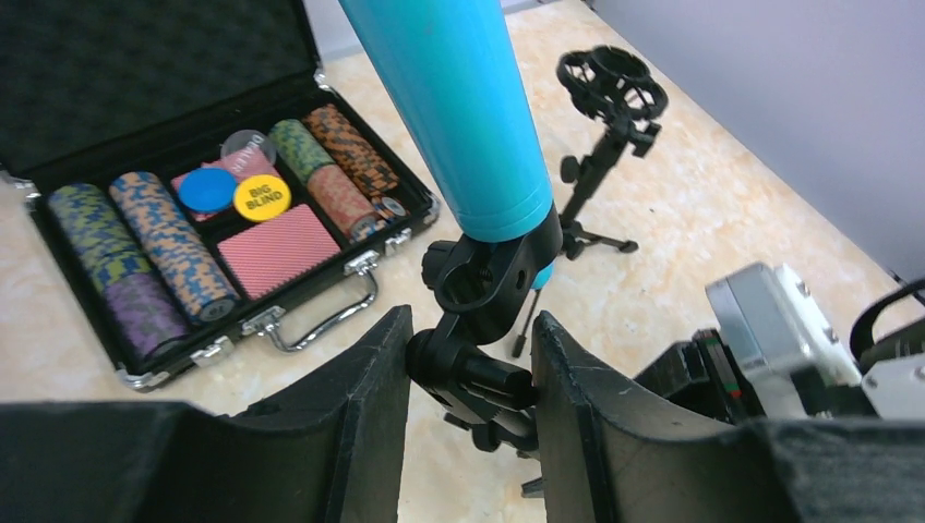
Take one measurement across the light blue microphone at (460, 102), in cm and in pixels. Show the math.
True span ≈ 3.0 cm
Edge pixels: (409, 129), (518, 72)
Apparent span = √((518 - 409)² + (129 - 72)²) = 123 px
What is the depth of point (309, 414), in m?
0.07
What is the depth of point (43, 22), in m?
0.37
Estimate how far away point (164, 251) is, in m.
0.38
